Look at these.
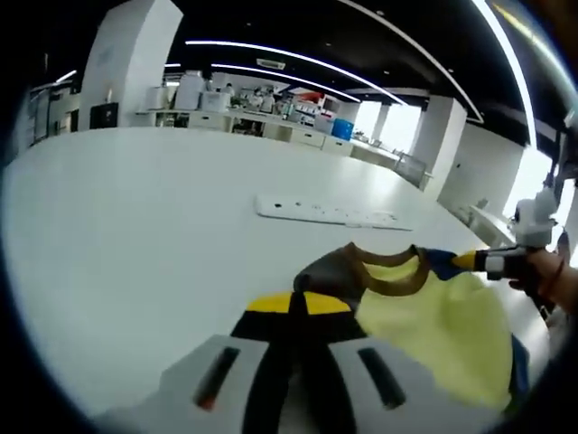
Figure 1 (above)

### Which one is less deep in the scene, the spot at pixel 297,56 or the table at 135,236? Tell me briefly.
The closer one is the table at 135,236.

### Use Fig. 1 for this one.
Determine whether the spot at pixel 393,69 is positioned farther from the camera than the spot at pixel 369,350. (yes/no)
yes

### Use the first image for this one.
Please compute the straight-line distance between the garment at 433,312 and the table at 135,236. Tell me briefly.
I'd say 32.3 cm.

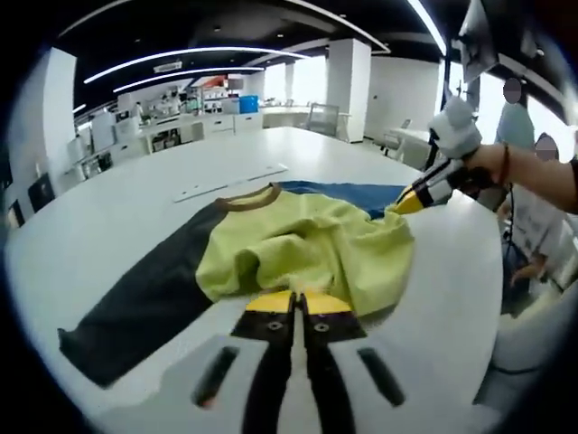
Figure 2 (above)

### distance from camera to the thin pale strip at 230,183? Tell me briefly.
Roughly 42.5 cm.

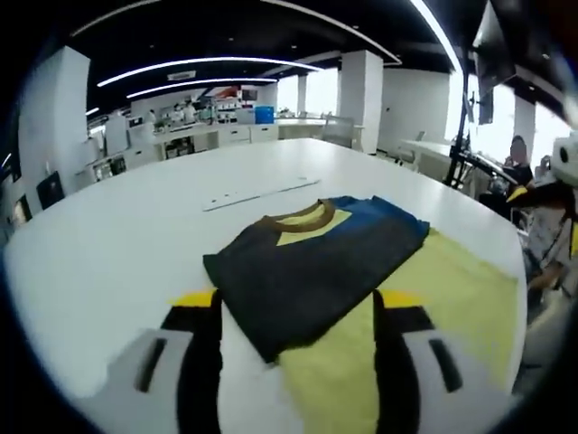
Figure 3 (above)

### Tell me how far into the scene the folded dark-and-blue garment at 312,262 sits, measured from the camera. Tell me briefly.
About 22.8 cm from the camera.

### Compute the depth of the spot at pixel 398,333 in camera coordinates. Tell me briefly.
6.1 cm or so.

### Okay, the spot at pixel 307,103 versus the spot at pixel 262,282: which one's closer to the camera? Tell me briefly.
The spot at pixel 262,282 sits closer.

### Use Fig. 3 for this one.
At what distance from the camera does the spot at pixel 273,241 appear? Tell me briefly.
The depth is 26.1 cm.

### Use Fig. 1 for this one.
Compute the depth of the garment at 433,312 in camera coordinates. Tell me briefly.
Its depth is about 14.3 cm.

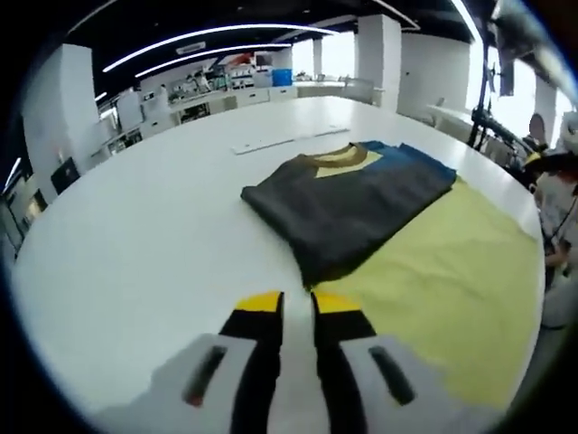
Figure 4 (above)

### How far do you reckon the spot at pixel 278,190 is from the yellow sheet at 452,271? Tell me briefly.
It comes to 21.9 cm.

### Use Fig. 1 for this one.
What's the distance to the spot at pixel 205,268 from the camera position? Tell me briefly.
Its depth is about 14.4 cm.

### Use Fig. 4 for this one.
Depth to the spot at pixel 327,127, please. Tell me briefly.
45.5 cm or so.

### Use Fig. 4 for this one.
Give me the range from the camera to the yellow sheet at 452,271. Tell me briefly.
Roughly 13.6 cm.

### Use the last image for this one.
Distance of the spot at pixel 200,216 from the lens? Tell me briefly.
Roughly 21.4 cm.

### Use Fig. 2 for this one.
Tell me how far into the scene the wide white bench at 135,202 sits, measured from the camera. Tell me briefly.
Around 33.9 cm.

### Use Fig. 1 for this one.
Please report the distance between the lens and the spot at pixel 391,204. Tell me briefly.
Close to 42.1 cm.

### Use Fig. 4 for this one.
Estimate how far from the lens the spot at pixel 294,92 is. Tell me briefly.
Around 209.1 cm.

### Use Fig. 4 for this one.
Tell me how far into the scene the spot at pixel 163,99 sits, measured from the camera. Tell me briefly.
Depth: 142.5 cm.

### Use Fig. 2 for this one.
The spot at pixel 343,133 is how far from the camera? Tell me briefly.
Roughly 375.5 cm.

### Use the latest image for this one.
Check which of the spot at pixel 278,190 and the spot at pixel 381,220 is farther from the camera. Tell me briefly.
The spot at pixel 278,190 is further away.

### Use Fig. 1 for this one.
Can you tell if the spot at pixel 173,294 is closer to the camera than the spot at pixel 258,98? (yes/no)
yes

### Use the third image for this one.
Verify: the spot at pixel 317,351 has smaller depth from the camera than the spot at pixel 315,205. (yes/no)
yes

